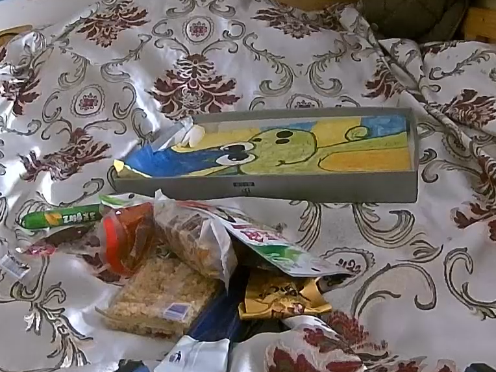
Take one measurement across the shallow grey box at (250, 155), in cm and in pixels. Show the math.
Actual span ≈ 37.3 cm
Opposite edges: (127, 155), (417, 155)
Span in the image = 417 - 127 = 290 px
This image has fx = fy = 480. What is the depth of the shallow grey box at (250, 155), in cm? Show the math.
Depth = focal length * actual span / span in the image = 480 * 37.3 / 290 = 61.7 cm
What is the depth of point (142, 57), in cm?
81.8
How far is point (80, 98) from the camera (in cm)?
75.2
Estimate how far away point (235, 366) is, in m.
0.287
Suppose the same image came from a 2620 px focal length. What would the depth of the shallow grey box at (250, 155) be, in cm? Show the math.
Depth = focal length * actual span / span in the image = 2620 * 37.3 / 290 = 337.0 cm
